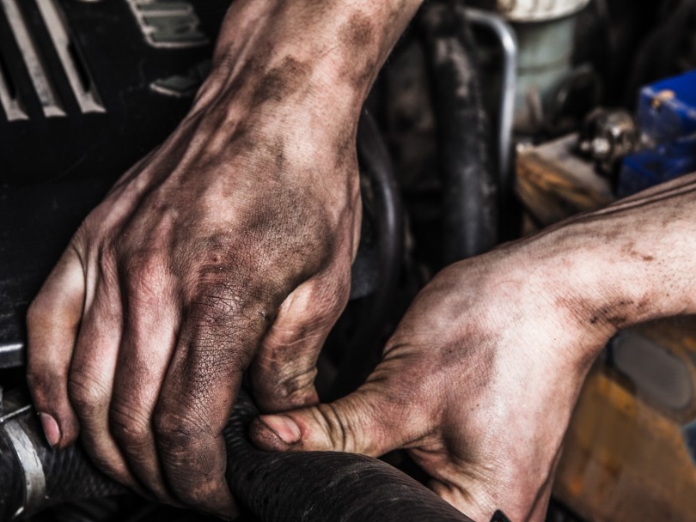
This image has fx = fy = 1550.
distance camera to the metal pipe seen at <506, 89>: 92.6cm.
measured depth of the spot at <298, 354>: 66.0cm.
the spot at <646, 507> camera distance: 84.7cm.
camera-to-spot at <0, 240> distance: 65.4cm.
